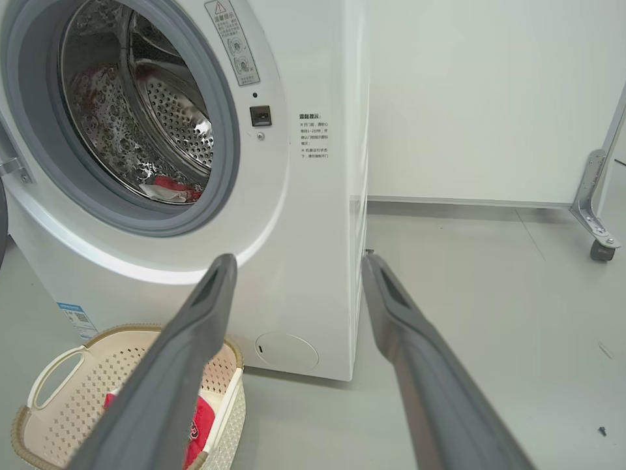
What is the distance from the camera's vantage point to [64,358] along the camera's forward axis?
16.95 inches

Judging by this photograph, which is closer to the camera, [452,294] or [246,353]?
[246,353]

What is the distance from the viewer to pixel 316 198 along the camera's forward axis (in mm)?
346

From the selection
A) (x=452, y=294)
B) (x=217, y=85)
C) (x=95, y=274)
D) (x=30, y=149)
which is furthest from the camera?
(x=452, y=294)

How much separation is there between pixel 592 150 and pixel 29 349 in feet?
4.446

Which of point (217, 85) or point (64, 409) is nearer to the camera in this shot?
point (217, 85)

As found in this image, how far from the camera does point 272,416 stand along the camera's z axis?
506mm

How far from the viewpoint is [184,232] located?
0.430 metres

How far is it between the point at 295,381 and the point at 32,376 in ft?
1.721

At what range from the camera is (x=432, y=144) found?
851mm

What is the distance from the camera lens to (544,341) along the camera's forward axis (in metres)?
0.622

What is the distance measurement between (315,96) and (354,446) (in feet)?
1.539

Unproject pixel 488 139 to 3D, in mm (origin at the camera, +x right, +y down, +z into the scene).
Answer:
(426, -233, 819)

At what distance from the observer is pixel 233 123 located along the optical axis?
1.090ft

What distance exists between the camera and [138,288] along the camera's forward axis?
0.485 m

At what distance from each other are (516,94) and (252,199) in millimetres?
698

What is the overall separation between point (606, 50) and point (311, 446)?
926 millimetres

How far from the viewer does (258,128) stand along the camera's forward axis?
33.1 cm

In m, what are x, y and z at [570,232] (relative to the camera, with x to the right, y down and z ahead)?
(0.684, -0.006, 0.903)

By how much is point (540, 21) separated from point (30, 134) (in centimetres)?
91.7

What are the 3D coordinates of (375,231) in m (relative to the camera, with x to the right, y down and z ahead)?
(0.176, -0.009, 0.947)

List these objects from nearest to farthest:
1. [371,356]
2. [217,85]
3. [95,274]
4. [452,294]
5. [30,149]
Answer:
[217,85] < [30,149] < [95,274] < [371,356] < [452,294]

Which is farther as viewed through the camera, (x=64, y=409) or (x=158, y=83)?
(x=158, y=83)
